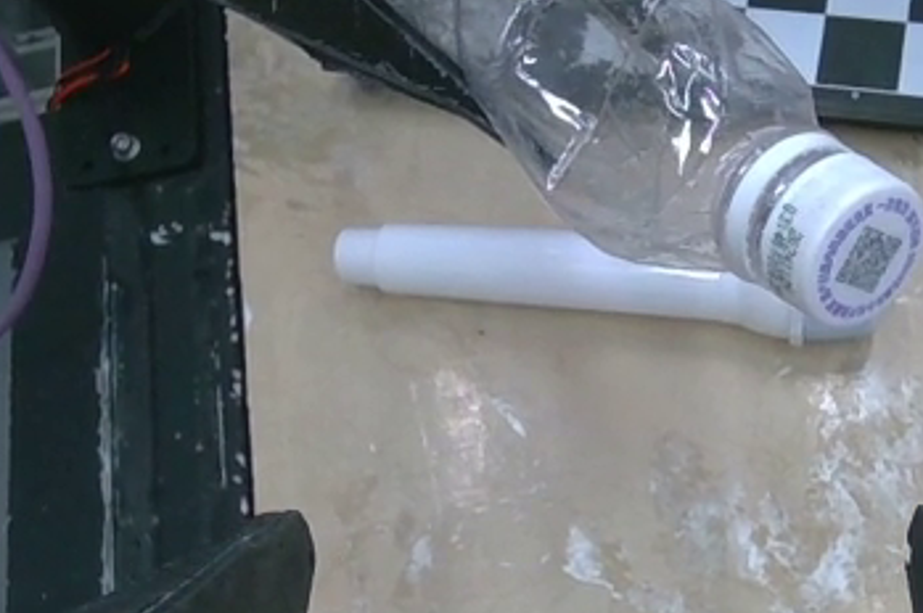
**Question:** Would you mind estimating how wide the white cap at (844, 228) is (centimeters)?
**Answer:** Roughly 3.5 cm

**Question:** Tell me how far it is between the white cap at (844, 228) and the bottle at (657, 117). Give it in centimeters.
**Answer:** Roughly 4.9 cm

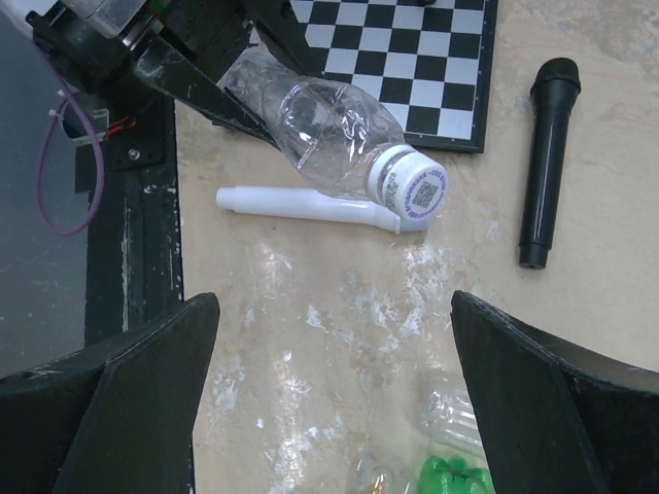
**Question:** Would you mind estimating how wide the bottle at (340, 138) is (centimeters)?
**Answer:** Roughly 5.5 cm

**Question:** Tell me how far it is between the white cap at (410, 190) and the chessboard at (422, 59). Give it in centimeters.
**Answer:** Roughly 36.7 cm

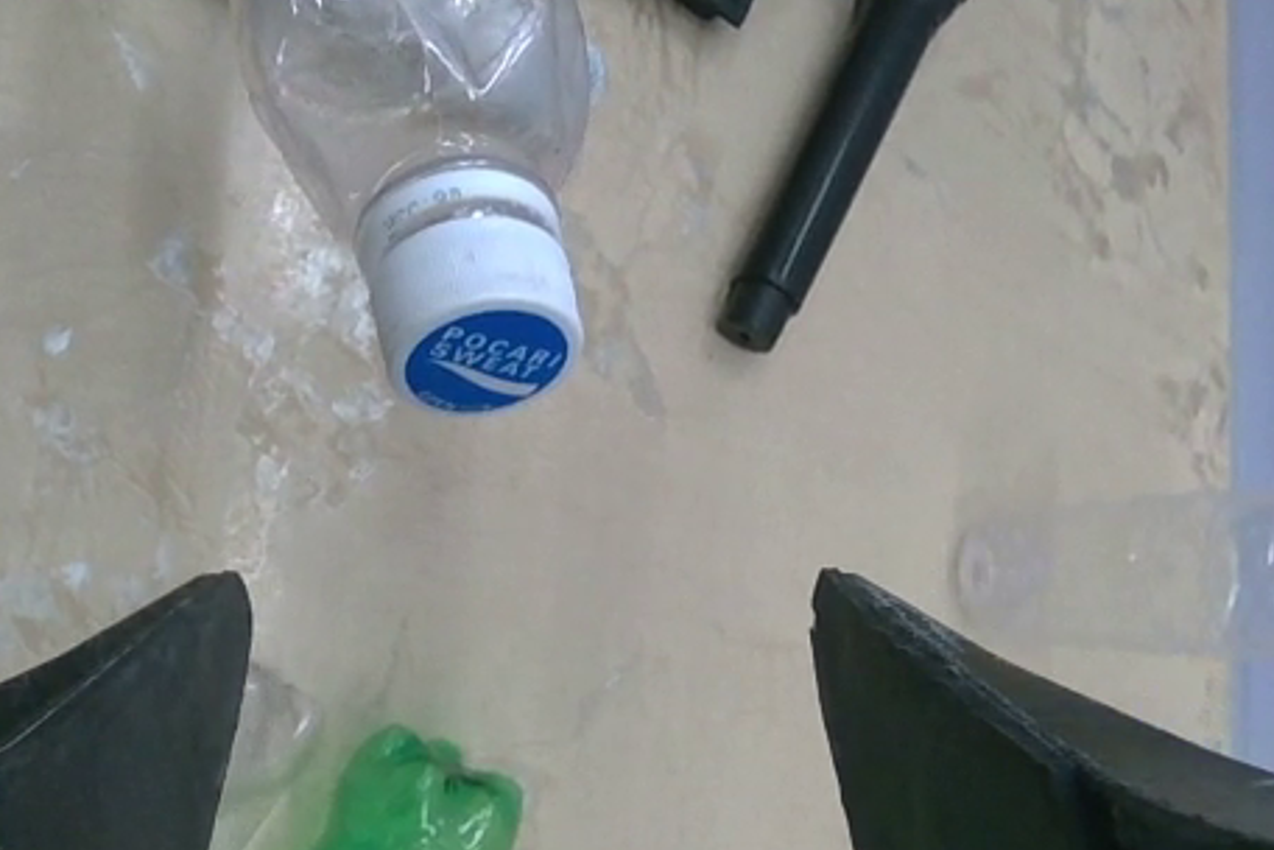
**Question:** Would you mind estimating how wide the round white cap at (476, 308) is (centimeters)?
**Answer:** Roughly 2.8 cm

